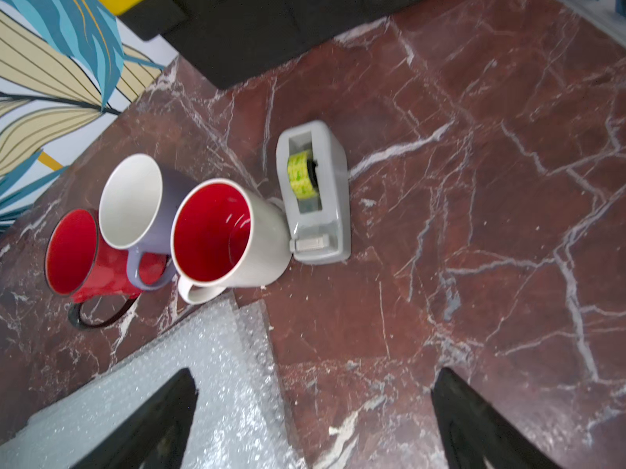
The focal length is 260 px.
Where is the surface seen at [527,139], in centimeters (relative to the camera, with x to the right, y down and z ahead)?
(17.8, -7.3, 21.7)

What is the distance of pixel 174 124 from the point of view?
14.91 inches

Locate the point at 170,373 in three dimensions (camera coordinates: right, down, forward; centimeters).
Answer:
(-16.2, 14.7, 30.1)

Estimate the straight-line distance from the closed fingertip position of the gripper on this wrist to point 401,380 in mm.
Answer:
158

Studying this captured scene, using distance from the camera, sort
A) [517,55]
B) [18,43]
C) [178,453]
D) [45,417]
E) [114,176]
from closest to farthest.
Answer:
[178,453]
[517,55]
[114,176]
[18,43]
[45,417]

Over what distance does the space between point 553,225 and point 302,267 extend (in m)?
0.210

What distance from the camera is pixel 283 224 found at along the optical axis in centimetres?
25.2

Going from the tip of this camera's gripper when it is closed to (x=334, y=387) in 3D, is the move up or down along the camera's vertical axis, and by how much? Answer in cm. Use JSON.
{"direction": "down", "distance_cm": 7.9}

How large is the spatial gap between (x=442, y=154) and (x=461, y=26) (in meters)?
0.123

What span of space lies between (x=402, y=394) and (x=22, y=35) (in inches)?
22.74

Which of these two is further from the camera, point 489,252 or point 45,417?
point 45,417

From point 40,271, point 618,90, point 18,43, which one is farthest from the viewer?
point 40,271

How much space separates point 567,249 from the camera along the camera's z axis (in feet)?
0.644

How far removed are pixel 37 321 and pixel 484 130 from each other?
2.138 ft

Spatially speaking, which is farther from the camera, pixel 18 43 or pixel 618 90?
pixel 18 43

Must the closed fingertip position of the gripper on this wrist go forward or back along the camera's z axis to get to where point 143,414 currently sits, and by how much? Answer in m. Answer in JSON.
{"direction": "back", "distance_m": 0.023}

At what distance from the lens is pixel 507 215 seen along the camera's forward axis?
214mm

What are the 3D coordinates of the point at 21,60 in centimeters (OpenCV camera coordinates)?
(-38.7, -21.5, 34.4)

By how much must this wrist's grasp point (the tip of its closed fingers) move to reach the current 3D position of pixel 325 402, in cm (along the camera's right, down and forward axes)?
(1.1, 9.2, 14.4)

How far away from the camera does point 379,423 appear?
0.726 ft

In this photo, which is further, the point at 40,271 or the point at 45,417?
the point at 40,271

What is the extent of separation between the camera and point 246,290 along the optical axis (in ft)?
0.957

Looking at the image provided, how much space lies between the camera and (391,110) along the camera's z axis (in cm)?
26.3

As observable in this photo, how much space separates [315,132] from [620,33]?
251 mm

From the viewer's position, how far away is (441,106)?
0.807 feet

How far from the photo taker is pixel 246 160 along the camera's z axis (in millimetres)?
319

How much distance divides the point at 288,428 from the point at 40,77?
0.534 m
